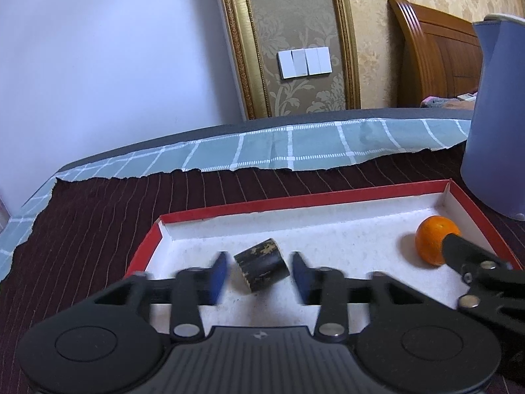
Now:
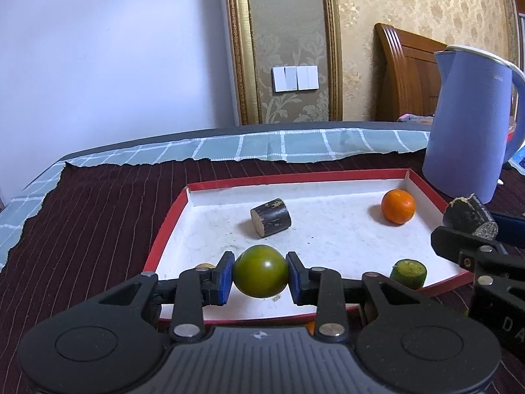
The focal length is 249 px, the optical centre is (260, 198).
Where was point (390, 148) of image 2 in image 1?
[421, 143]
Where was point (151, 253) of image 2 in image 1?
hidden
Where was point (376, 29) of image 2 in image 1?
[390, 4]
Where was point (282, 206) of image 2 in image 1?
[275, 253]
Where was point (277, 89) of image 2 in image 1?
[285, 75]
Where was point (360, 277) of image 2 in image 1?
hidden
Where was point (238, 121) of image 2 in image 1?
[244, 114]
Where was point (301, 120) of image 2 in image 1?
[315, 108]
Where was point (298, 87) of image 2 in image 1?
[309, 72]
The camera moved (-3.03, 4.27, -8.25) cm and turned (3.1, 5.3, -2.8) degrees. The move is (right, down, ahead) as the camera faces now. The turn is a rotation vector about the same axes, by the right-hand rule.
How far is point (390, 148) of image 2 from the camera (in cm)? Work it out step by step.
In image 1: (421, 143)
Lens distortion: too large to triangulate
Depth: about 45.2 cm
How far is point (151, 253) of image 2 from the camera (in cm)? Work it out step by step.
In image 1: hidden, so can't triangulate
Depth: about 20.8 cm
